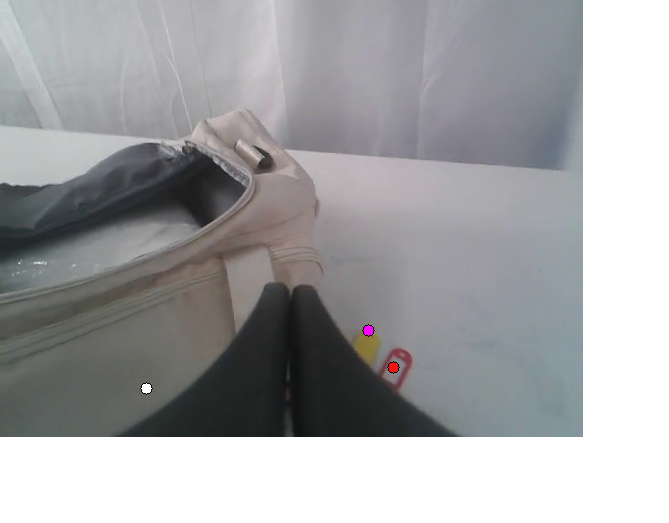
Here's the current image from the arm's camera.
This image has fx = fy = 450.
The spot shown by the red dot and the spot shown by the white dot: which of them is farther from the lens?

the spot shown by the red dot

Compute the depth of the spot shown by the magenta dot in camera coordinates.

approximately 0.493 m

